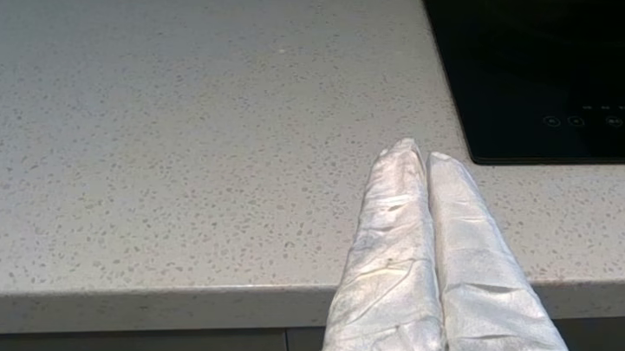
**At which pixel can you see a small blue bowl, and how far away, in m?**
Not in view

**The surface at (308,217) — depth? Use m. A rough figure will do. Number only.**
0.37

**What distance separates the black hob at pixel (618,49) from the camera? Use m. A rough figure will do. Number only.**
0.51

